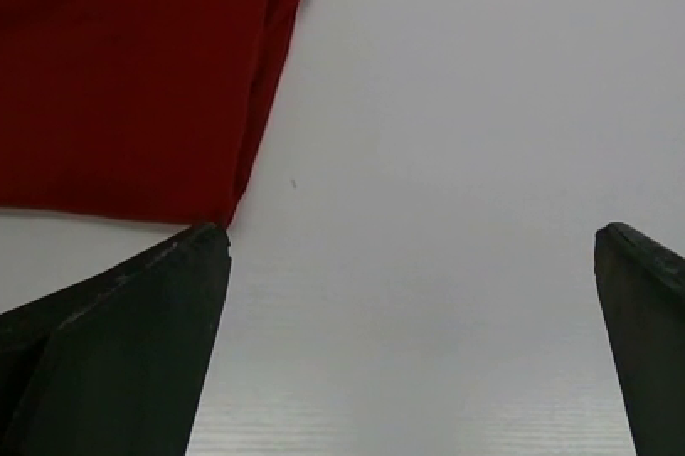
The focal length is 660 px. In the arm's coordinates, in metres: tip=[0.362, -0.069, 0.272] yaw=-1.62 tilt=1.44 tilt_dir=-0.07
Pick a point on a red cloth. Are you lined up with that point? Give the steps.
Red cloth: pixel (91, 44)
Going straight down, the gripper lands at: (350, 432)
Gap right in the image: about -0.180 m
Gap up in the image: about 0.218 m
Image right, in the arm's axes = (cos(yaw), sin(yaw)) = (cos(-1.62), sin(-1.62)) = (-0.049, -0.999)
Image up, in the arm's axes = (-sin(yaw), cos(yaw)) = (0.999, -0.049)
Move = gap right * image right + gap up * image up = -0.180 * (-0.049, -0.999) + 0.218 * (0.999, -0.049) = (0.227, 0.169) m
New position = tip + move = (0.362, -0.069) + (0.227, 0.169) = (0.589, 0.100) m
Distance to move = sqrt(0.227^2 + 0.169^2) = 0.283 m
Lined up (within 0.02 m)? 0.283 >= 0.02, so no
